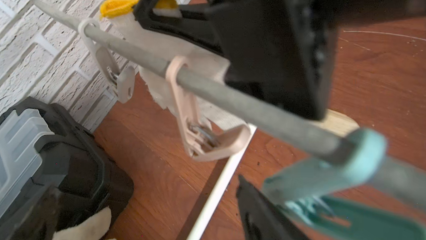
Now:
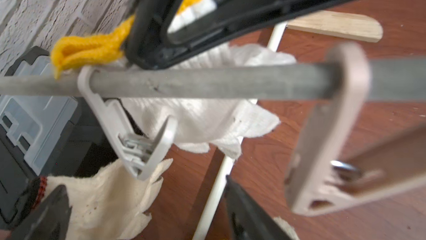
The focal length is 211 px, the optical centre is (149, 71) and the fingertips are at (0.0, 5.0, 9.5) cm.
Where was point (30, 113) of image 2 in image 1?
[5, 162]
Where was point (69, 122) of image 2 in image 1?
[30, 179]
